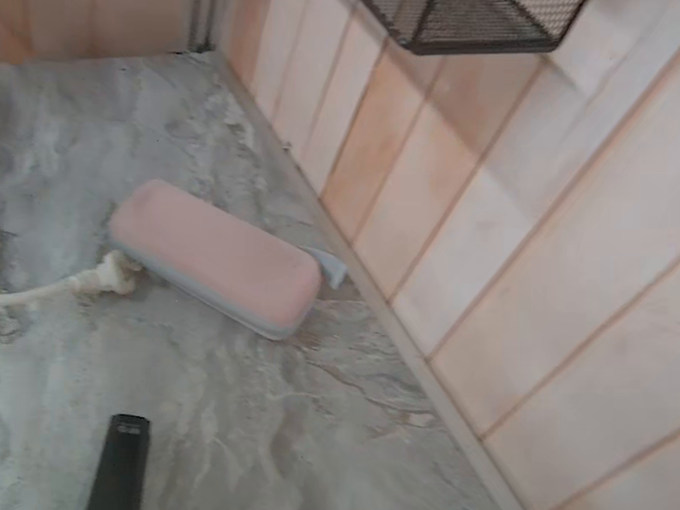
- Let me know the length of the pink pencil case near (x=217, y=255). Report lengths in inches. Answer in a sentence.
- Measured end to end, the pink pencil case near (x=217, y=255) is approximately 6.7 in.
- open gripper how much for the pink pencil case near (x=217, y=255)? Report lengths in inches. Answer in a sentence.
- The width of the pink pencil case near (x=217, y=255) is 2.8 in.
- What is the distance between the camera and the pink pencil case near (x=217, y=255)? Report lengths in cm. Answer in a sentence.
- The pink pencil case near (x=217, y=255) sits 45.8 cm from the camera.
